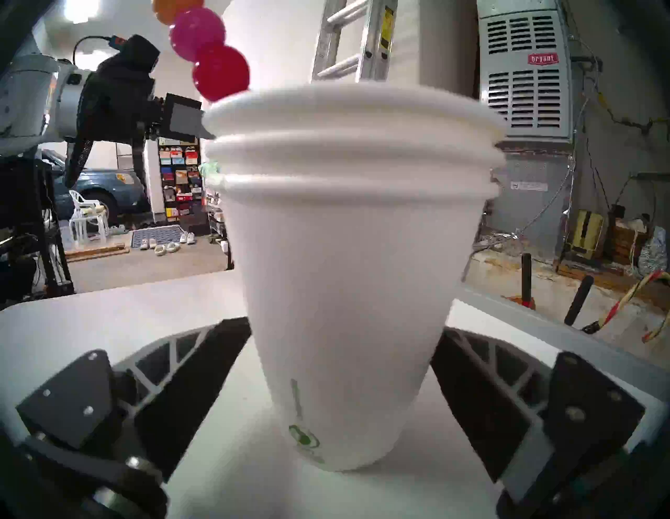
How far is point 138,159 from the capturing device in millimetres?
5160

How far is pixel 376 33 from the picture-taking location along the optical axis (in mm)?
888

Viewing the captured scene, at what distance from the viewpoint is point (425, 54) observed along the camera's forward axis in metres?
1.054

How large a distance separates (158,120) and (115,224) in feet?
17.225

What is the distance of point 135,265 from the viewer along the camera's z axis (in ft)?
8.250

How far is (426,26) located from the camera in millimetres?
1015

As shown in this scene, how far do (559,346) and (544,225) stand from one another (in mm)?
1076

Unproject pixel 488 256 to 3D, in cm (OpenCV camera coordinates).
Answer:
(65.3, 1.1, 100.5)

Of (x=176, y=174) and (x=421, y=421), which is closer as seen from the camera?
(x=421, y=421)

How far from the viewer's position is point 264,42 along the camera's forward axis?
2.072 m

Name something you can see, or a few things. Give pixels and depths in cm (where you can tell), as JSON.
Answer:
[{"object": "red balloon", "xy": [211, 55]}, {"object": "cup", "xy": [348, 271], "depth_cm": 4.5}]

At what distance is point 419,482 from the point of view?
8.0 cm

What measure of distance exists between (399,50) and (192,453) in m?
1.499

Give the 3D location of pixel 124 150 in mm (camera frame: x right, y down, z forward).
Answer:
(-4457, -2242, 4794)

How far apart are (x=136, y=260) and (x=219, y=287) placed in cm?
320.1

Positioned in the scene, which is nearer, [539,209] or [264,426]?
[264,426]

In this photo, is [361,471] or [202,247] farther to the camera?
[202,247]

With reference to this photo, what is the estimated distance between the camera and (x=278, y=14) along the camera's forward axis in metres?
1.820
